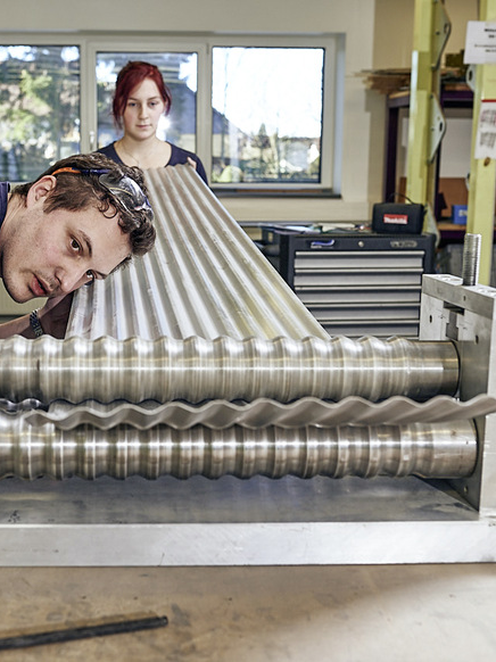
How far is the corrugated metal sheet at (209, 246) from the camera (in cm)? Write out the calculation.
Edge pixels: (65, 334), (328, 334)
Actual size ≈ 38.6 cm
Apparent size = 328 - 65 = 263 px
Focal length ≈ 800 px
Depth = focal length * actual size / apparent size = 800 * 38.6 / 263 = 117.4 cm
